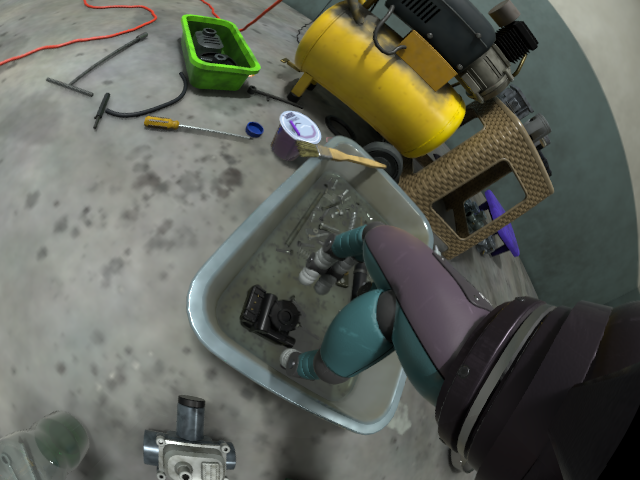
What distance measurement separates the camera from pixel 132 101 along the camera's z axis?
0.979 feet

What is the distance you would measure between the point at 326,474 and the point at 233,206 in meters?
0.407

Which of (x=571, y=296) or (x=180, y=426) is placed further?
(x=571, y=296)

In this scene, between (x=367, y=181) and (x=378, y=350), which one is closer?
(x=378, y=350)

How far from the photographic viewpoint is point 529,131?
357mm

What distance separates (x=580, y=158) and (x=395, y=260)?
5.825 feet

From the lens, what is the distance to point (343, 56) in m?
0.399

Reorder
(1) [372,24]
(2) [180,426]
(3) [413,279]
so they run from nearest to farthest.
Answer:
1. (3) [413,279]
2. (2) [180,426]
3. (1) [372,24]

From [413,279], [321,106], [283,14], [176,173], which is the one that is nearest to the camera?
[413,279]

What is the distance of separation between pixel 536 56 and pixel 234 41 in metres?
1.421

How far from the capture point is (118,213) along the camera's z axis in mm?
240

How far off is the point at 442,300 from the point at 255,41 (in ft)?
2.828

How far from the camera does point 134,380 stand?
0.183 meters

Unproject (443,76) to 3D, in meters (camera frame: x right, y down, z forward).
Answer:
(0.246, -0.326, 0.387)

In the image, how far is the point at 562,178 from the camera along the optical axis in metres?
1.008

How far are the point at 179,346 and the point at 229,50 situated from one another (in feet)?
2.056

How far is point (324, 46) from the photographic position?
0.391 m

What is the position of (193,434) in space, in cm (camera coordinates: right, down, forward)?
(-12.3, 19.0, 17.2)

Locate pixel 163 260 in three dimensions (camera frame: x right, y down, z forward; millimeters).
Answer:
(-185, 24, 257)

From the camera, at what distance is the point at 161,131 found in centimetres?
31.6

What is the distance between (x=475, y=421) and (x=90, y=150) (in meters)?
0.445

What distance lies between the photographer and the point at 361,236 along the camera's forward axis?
14.8 cm

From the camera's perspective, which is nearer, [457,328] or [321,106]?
[457,328]
